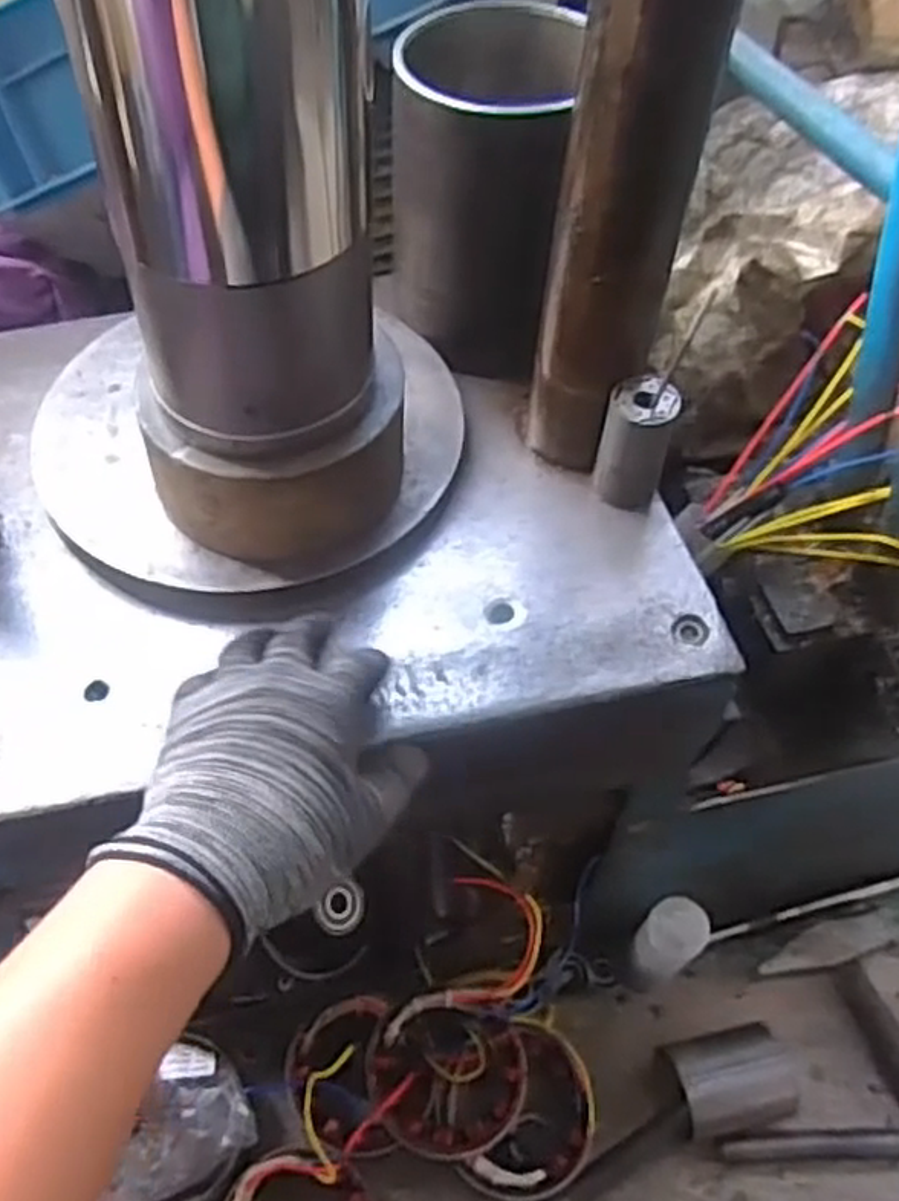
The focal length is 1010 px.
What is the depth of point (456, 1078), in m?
0.74
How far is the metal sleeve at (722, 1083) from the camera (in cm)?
77.7
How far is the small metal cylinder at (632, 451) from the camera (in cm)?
59.1
